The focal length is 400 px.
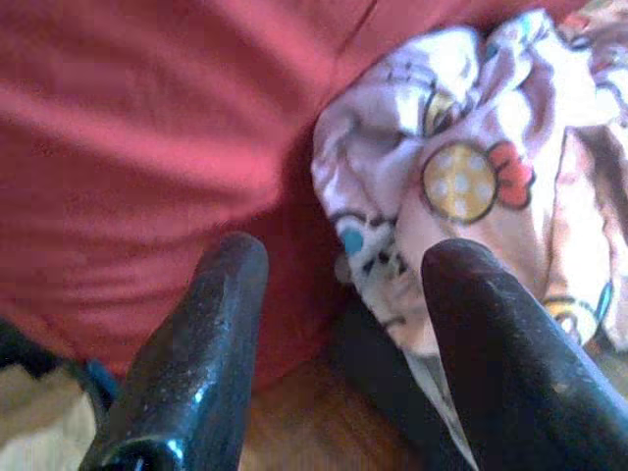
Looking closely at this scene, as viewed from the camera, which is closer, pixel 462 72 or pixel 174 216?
pixel 174 216

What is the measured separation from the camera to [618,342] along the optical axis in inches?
11.18

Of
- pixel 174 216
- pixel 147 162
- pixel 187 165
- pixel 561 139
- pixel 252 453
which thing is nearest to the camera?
pixel 147 162

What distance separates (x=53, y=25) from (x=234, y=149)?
0.462 ft

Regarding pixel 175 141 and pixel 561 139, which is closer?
pixel 175 141

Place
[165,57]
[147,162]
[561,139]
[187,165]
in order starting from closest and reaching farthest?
[165,57] → [147,162] → [187,165] → [561,139]

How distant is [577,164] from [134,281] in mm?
368

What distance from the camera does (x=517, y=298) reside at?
0.226ft

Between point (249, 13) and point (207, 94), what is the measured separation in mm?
48

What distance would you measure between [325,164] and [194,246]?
0.138 meters

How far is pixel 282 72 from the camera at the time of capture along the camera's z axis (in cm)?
23.7

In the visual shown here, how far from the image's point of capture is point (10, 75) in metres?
0.140

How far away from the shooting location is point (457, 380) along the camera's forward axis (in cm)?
8.3

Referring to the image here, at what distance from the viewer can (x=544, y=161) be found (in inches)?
11.93

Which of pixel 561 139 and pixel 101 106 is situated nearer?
pixel 101 106

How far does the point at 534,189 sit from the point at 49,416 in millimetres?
574

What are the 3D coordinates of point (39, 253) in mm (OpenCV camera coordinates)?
(-168, 11, 241)

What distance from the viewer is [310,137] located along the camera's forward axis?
1.194 ft

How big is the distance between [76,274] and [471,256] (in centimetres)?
27.9

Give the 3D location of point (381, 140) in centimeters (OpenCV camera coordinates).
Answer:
(6.3, -8.6, 35.7)

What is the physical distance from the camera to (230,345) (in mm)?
63

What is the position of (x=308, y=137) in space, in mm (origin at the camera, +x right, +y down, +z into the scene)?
(-4, -90, 360)

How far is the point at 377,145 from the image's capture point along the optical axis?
358 mm
